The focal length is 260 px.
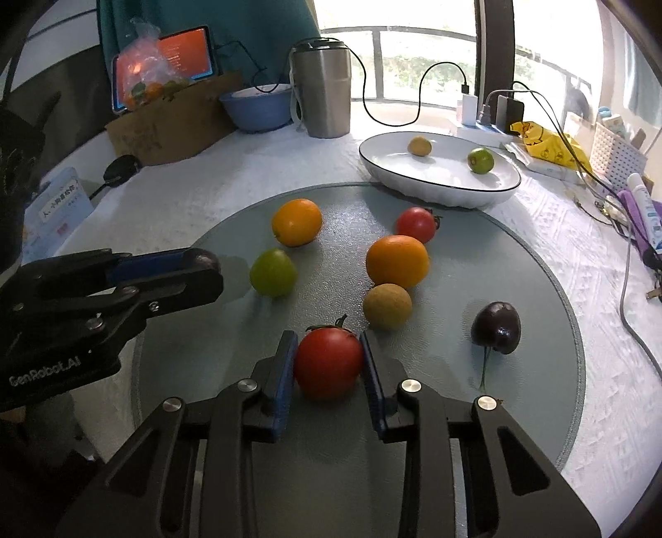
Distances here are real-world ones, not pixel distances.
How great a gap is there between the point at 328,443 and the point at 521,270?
17.3cm

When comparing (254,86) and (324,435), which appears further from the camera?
(254,86)

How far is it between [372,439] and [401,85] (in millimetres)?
2073

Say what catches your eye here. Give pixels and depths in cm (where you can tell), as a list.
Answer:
- red tomato (329, 360): 9.8 cm
- white plate (435, 188): 17.8 cm
- round glass mat (476, 257)

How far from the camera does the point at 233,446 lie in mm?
51

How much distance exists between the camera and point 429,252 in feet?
0.566

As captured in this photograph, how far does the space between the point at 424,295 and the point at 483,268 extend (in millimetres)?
54

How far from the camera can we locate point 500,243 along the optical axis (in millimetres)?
172

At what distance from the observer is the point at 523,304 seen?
13.1cm

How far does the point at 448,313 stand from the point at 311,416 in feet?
0.313

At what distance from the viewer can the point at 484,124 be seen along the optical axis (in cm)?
34.1

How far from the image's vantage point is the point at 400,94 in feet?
5.028

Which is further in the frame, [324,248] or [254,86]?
[254,86]

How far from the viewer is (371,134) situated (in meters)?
0.372

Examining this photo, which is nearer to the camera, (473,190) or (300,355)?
(300,355)

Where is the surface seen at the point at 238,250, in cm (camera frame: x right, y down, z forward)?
(-7.1, -1.6, 19.5)

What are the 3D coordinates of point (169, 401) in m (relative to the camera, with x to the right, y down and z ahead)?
(-0.052, 0.043, 0.063)

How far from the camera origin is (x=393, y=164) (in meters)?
0.267
